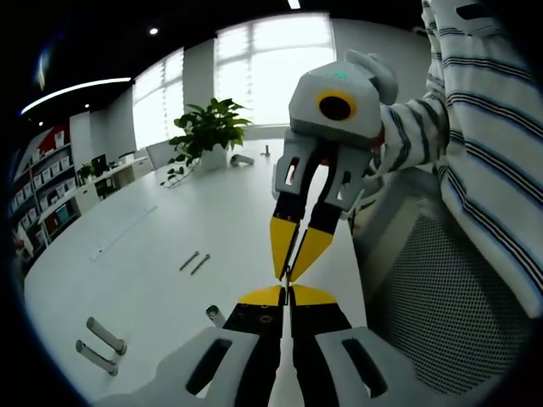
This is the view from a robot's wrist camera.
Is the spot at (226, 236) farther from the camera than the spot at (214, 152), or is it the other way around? spot at (214, 152)
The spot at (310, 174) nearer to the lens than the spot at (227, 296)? Yes
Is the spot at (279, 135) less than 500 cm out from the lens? Yes
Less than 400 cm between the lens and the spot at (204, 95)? Yes
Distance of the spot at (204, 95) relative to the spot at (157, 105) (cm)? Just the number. 124.8
